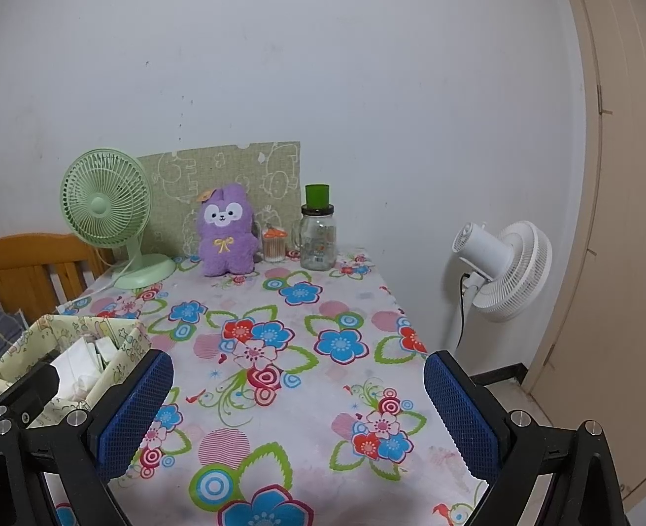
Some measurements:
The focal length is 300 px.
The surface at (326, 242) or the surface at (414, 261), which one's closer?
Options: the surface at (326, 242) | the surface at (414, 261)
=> the surface at (326, 242)
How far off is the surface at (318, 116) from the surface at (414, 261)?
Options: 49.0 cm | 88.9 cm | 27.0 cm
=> 49.0 cm
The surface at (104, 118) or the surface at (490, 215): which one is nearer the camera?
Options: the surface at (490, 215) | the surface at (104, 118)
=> the surface at (104, 118)
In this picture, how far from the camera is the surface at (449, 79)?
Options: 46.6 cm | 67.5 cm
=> 67.5 cm
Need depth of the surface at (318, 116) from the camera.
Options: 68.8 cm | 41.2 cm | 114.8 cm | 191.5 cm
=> 68.8 cm
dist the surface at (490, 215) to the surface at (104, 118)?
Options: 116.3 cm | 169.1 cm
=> 116.3 cm
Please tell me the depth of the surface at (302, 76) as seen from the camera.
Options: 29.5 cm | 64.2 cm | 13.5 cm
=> 64.2 cm
